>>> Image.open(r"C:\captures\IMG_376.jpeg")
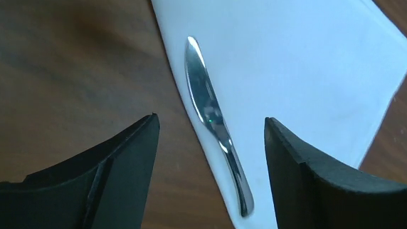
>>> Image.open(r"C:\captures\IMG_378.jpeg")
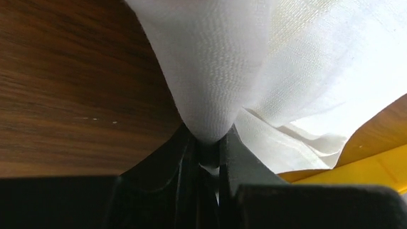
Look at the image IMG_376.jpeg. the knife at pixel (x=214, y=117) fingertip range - 11.2cm
